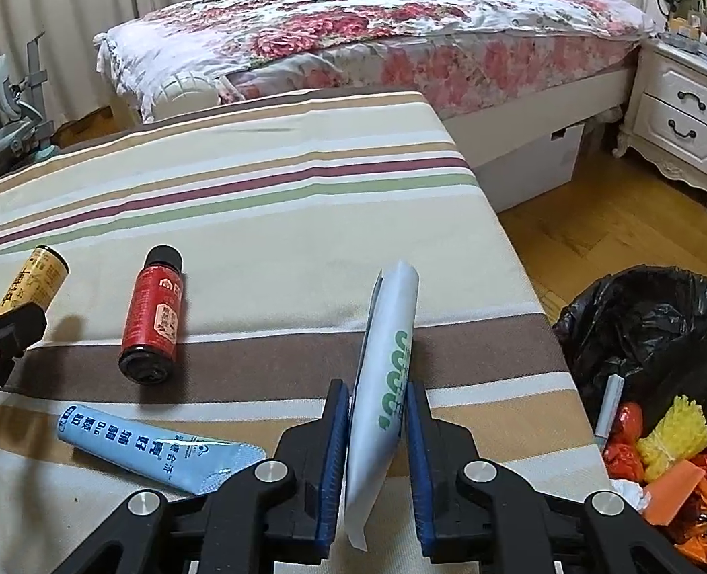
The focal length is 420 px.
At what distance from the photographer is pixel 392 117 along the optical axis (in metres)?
0.297

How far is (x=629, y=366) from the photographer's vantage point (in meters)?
0.258

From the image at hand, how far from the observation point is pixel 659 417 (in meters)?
0.257

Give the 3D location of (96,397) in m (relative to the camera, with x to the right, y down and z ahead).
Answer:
(-0.114, 0.048, 0.154)

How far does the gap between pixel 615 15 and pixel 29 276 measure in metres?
1.567

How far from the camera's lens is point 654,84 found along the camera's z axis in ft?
3.714

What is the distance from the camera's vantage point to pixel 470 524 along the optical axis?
0.065 m

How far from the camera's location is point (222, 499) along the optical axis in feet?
0.226

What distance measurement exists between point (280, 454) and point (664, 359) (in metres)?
0.313

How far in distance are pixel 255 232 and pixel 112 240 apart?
100mm

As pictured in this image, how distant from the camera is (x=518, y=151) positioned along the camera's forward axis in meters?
1.070

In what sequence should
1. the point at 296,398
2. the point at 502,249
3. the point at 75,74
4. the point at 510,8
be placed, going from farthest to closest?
1. the point at 75,74
2. the point at 510,8
3. the point at 502,249
4. the point at 296,398

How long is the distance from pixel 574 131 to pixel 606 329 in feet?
3.916

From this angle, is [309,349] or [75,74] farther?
[75,74]

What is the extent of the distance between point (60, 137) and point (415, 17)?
8.630 feet

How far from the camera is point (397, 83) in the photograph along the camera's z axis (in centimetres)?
67.0

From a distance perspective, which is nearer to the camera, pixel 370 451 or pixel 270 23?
pixel 370 451

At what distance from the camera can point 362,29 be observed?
608 millimetres

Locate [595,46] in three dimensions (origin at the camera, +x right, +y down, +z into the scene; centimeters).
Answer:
(72.0, -73.8, 94.1)

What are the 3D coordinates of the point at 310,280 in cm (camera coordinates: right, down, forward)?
(-1.9, -0.3, 18.8)

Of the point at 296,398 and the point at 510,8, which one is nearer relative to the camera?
the point at 296,398

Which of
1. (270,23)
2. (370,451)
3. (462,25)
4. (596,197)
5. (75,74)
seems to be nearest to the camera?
(370,451)

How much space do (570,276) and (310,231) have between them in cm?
101.7
